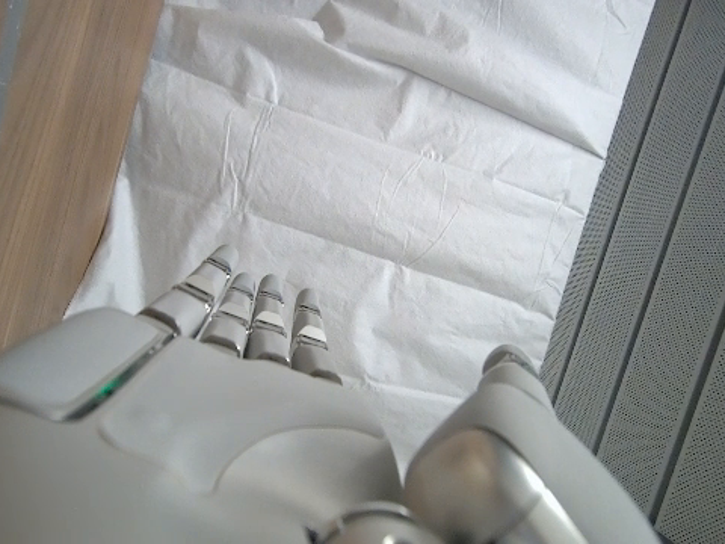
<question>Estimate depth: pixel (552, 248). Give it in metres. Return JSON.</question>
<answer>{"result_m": 0.740}</answer>
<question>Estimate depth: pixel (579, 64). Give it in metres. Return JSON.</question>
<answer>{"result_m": 0.713}</answer>
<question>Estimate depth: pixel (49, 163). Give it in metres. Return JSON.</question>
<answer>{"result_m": 0.318}</answer>
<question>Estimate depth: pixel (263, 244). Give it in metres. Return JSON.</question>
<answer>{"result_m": 0.556}</answer>
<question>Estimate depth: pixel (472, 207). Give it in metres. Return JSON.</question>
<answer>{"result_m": 0.674}</answer>
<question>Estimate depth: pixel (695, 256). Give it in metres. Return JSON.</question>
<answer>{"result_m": 1.203}</answer>
